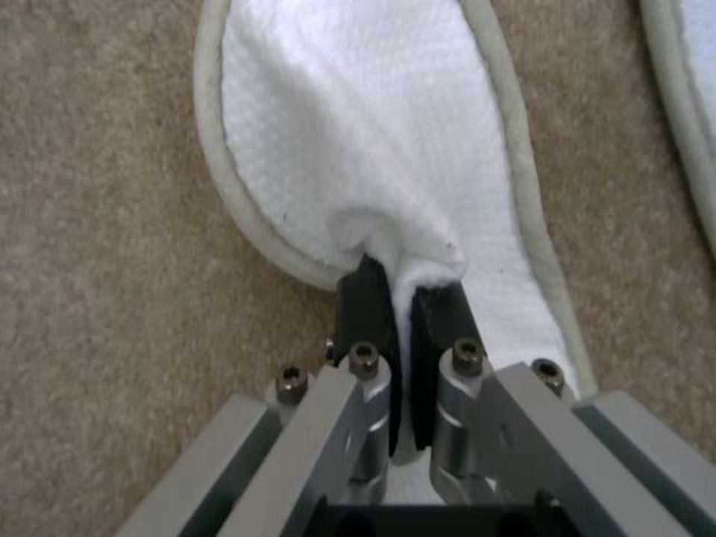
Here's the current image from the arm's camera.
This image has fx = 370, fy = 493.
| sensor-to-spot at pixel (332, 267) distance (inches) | 5.1 |
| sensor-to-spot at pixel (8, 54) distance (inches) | 5.0 |
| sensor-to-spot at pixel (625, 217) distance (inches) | 5.9 |
